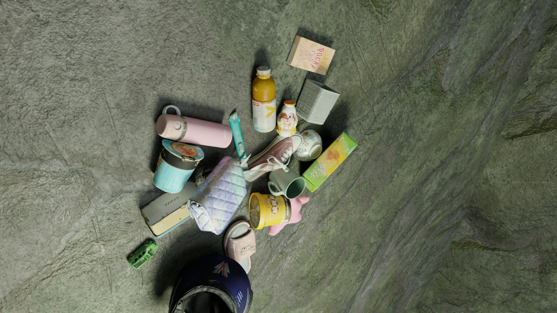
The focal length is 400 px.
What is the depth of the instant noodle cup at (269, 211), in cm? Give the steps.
Edges: (248, 211), (291, 211)
True size ≈ 14.1 cm
Size in the image = 291 - 248 = 43 px
Distance from the camera = focal length × true size / size in the image = 400 × 14.1 / 43 = 131.2 cm
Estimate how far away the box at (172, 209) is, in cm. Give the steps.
Edges: (145, 222), (197, 187)
True size ≈ 17.2 cm
Size in the image = √((197 - 145)² + (222 - 187)²) = 63 px
Distance from the camera = focal length × true size / size in the image = 400 × 17.2 / 63 = 109.2 cm
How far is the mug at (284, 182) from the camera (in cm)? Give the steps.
Edges: (267, 183), (305, 183)
True size ≈ 12.6 cm
Size in the image = 305 - 267 = 38 px
Distance from the camera = focal length × true size / size in the image = 400 × 12.6 / 38 = 132.6 cm
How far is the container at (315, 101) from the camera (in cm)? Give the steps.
Edges: (324, 84), (304, 120)
True size ≈ 12.8 cm
Size in the image = √((324 - 304)² + (120 - 84)²) = 41 px
Distance from the camera = focal length × true size / size in the image = 400 × 12.8 / 41 = 124.9 cm
